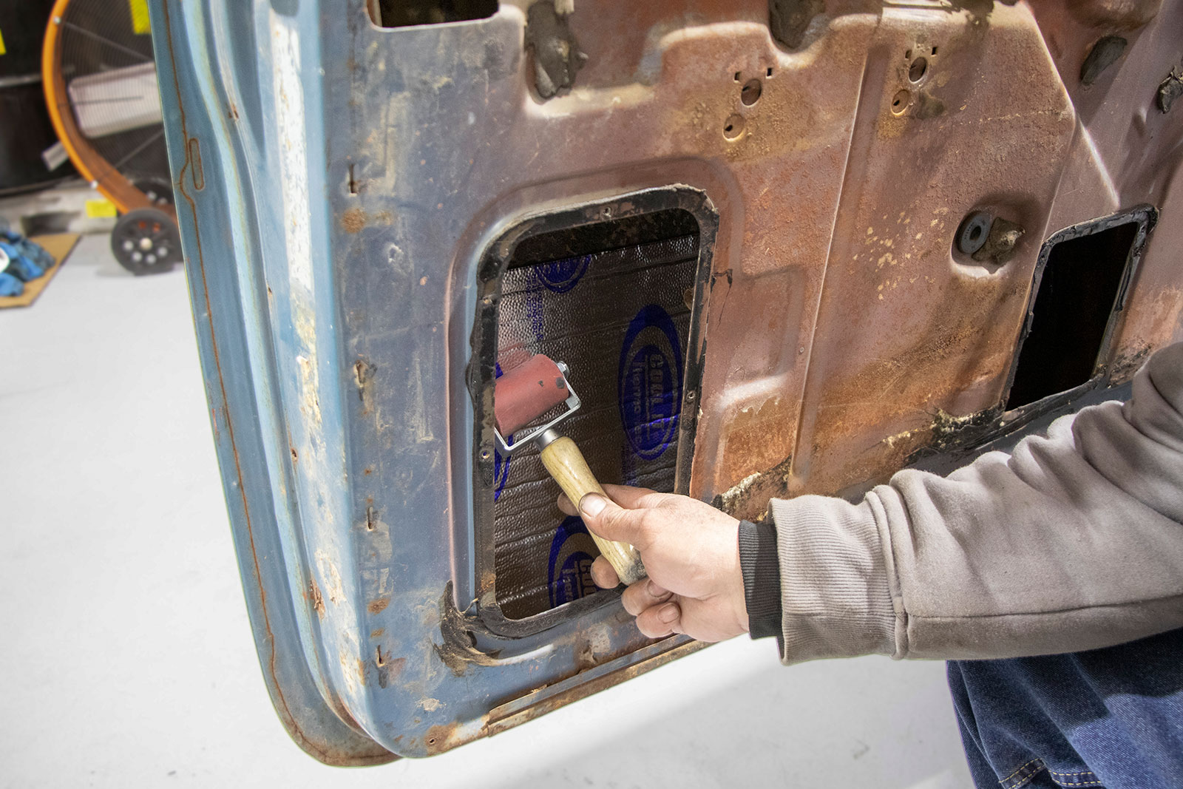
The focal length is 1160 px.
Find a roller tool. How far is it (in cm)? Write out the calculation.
Pixel: (553, 446)
Endpoints: (514, 368), (633, 581)
Apparent span = sqrt((633 - 514)**2 + (581 - 368)**2) = 244 px
Actual span ~ 15.9 cm
Depth = focal length * actual span / apparent span = 1160 * 15.9 / 244 = 75.6 cm
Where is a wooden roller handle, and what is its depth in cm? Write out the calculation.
Pixel: (577, 490)
Endpoints: (553, 441), (636, 581)
Apparent span = sqrt((636 - 553)**2 + (581 - 441)**2) = 163 px
Actual span ~ 11.2 cm
Depth = focal length * actual span / apparent span = 1160 * 11.2 / 163 = 79.7 cm
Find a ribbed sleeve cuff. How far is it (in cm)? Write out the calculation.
Pixel: (832, 580)
Endpoints: (814, 496), (847, 656)
Apparent span = sqrt((847 - 814)**2 + (656 - 496)**2) = 163 px
Actual span ~ 10.2 cm
Depth = focal length * actual span / apparent span = 1160 * 10.2 / 163 = 72.6 cm
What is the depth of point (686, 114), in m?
0.69
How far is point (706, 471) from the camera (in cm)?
85.3
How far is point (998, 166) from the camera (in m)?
0.85
